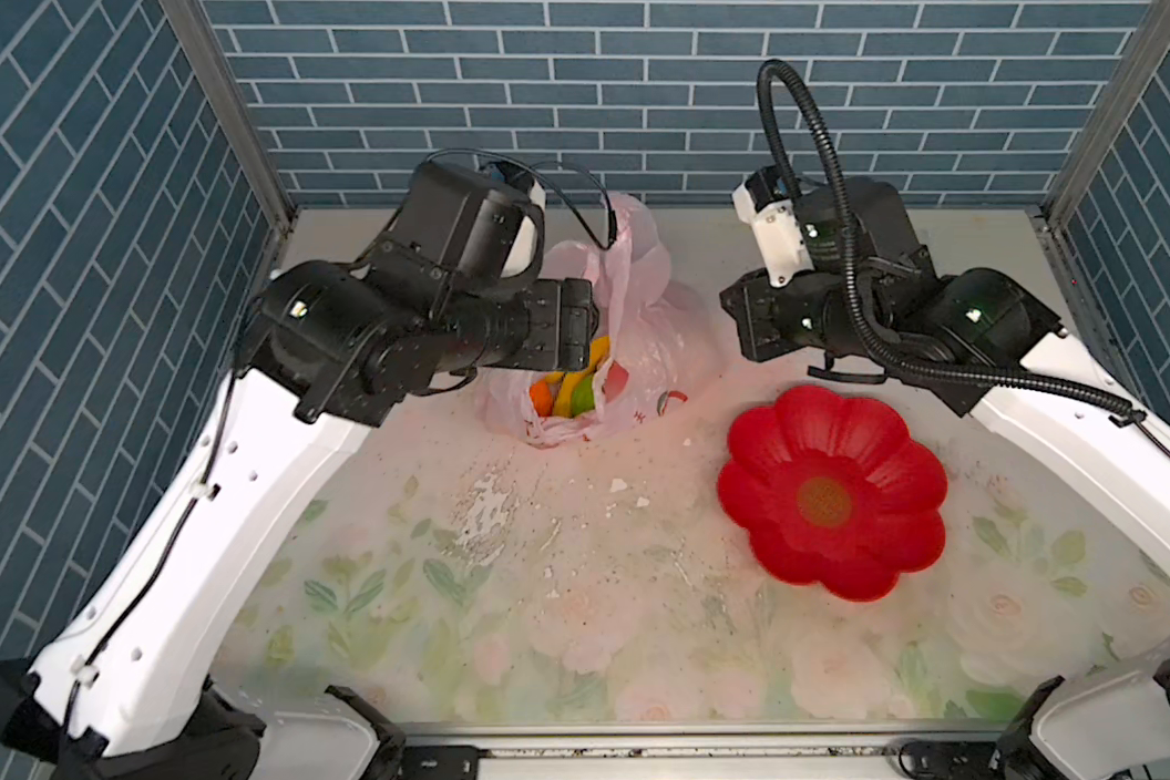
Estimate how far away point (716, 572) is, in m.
0.887
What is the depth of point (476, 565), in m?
0.889
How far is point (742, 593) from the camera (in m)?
0.874
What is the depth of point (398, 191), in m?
1.256
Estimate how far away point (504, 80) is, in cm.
109.8
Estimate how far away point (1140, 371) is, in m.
1.090
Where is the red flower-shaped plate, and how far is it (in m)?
(833, 492), 0.947 m
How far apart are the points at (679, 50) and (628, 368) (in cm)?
43.3
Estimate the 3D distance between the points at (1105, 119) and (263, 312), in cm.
111.3
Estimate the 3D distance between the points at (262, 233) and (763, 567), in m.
0.891
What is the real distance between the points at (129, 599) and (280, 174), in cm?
94.0
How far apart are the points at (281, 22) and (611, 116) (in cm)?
43.7
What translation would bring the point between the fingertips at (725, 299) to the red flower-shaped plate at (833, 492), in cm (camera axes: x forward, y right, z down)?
21.2, 14.8, 22.8
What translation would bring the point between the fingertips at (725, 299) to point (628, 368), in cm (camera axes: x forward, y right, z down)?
15.5, -8.9, 7.8
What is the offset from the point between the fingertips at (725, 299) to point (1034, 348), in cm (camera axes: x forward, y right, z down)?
-25.2, 15.7, 2.4
